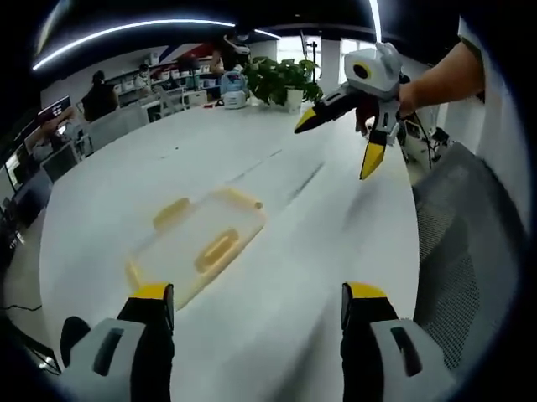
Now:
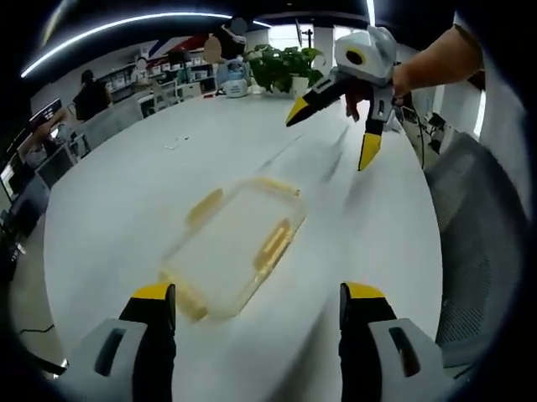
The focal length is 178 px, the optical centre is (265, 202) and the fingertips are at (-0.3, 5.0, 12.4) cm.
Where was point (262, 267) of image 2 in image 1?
[204, 270]
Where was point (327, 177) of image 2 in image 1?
[298, 191]
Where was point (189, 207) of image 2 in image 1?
[157, 212]
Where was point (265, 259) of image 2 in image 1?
[207, 263]
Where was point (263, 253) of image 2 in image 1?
[203, 258]
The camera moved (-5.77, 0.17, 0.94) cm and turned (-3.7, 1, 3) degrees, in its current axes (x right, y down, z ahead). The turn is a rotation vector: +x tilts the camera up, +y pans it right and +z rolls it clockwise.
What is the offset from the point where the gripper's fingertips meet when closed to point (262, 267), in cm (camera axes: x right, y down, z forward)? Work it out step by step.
In image 1: (204, 270)
Lens distortion: too large to triangulate
Estimated depth ≈ 15.4 cm
Right of the camera ≈ -0.3 cm
Down from the camera ≈ 5.9 cm
From the fingertips = (right, down, depth) − fingertips = (-0.3, 5.9, 15.4) − (-0.3, 5.0, 12.4) = (0.0, 0.9, 3.0) cm
Between the fingers? no
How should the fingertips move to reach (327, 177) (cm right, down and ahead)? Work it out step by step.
In image 1: (298, 191)
Lens distortion: too large to triangulate
Estimated depth ≈ 27.7 cm
Right of the camera ≈ 10.2 cm
Down from the camera ≈ -4.0 cm
From the fingertips = (right, down, depth) − fingertips = (10.2, -4.0, 27.7) − (-0.3, 5.0, 12.4) = (10.5, -9.0, 15.3) cm
Between the fingers? no
